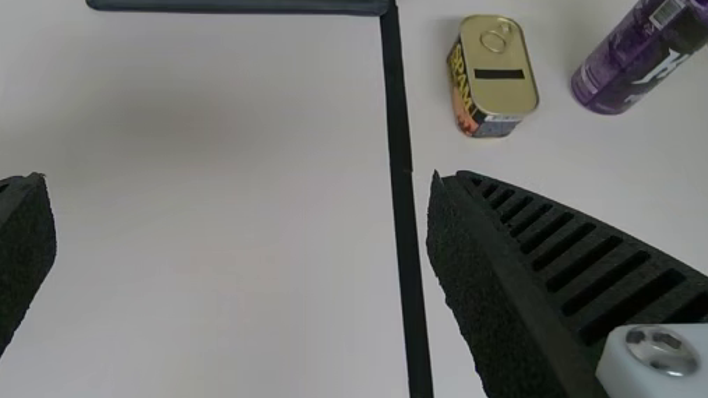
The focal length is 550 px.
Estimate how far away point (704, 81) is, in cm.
51.9
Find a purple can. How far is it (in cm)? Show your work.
Pixel: (648, 35)
Edges: (634, 7), (689, 57)
Size in the image = sqrt((689 - 634)**2 + (57 - 7)**2) = 74 px
True size ~ 5.3 cm
Depth = focal length * true size / size in the image = 550 * 5.3 / 74 = 39.4 cm
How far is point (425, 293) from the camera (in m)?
0.43
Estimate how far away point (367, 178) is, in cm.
47.3
